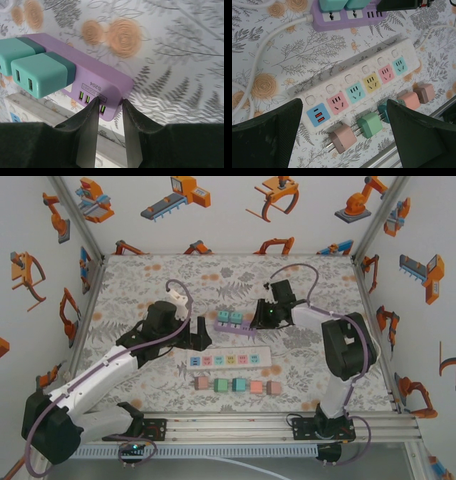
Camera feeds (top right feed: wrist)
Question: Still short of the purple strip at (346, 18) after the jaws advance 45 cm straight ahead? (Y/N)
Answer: N

